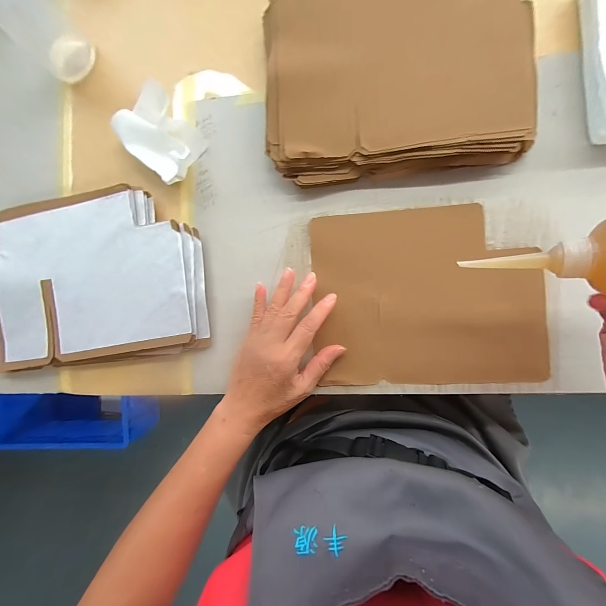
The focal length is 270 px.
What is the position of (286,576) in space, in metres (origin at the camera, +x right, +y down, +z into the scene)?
(-0.011, 0.177, 0.177)

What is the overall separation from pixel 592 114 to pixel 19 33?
62.9 centimetres

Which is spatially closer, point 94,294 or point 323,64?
point 323,64

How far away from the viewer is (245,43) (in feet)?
1.110

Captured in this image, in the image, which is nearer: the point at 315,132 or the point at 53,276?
the point at 315,132

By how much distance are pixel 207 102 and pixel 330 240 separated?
0.771 ft

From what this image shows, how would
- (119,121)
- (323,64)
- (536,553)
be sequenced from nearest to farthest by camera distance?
(536,553), (323,64), (119,121)

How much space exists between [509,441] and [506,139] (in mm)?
368

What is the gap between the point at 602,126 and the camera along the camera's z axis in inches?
10.79

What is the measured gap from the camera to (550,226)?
29.5cm

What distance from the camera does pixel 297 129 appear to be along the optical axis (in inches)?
11.48

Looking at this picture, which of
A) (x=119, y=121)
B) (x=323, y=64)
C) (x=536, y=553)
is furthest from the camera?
(x=119, y=121)

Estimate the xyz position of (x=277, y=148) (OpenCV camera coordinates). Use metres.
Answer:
(-0.028, -0.168, 0.299)

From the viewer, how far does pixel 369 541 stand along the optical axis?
0.194m

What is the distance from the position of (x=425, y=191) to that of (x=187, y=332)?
0.316 meters

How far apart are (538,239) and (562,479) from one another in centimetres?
101.0

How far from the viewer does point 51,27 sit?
32.3 centimetres

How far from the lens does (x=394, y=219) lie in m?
0.315

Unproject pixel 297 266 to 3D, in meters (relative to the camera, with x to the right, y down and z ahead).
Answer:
(-0.006, -0.043, 0.325)

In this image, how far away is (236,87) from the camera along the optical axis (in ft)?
1.116

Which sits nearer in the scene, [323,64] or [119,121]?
[323,64]

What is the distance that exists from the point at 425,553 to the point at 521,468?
0.287 m

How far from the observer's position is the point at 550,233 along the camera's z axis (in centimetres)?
29.5
